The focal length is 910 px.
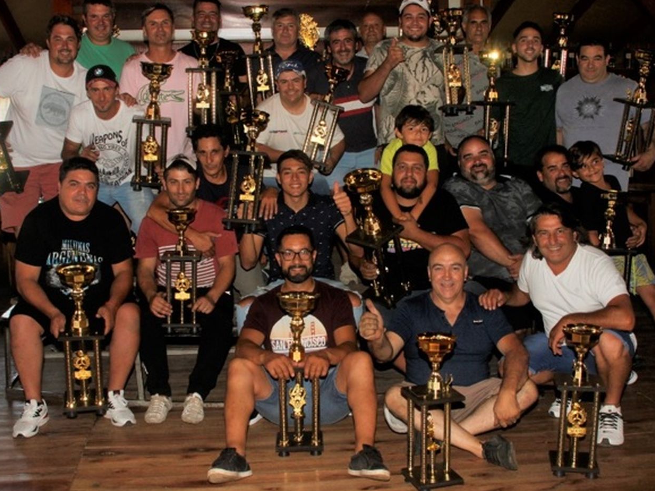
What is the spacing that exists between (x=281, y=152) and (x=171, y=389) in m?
1.60

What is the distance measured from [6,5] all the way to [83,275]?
7.75 metres

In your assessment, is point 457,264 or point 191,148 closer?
point 457,264

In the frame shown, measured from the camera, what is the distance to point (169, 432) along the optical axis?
451cm

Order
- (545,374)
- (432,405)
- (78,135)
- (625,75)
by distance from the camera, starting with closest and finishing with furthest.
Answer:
(432,405)
(545,374)
(78,135)
(625,75)

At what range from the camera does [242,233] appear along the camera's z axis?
522 cm

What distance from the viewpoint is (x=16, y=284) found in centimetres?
474

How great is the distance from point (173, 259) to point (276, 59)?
2077 millimetres

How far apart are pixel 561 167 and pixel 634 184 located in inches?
214

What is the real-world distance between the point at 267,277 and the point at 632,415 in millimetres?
2277

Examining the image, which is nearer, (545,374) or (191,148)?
(545,374)

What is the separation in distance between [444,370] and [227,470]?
3.67 ft

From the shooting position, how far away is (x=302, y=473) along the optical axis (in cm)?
396

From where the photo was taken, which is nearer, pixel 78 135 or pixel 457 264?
pixel 457 264

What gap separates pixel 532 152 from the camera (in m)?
6.28

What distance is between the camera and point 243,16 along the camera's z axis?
29.0 feet

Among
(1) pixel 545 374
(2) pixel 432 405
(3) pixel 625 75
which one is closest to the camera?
(2) pixel 432 405

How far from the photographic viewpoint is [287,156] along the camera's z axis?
502 cm

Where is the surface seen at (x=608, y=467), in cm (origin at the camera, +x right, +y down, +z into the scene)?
(123, 97, 400)

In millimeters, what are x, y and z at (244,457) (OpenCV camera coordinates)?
(-351, 896, 3864)

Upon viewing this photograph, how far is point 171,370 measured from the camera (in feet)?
19.4

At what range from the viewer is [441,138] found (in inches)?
235

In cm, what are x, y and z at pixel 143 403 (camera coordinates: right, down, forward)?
(-99, 84, 490)
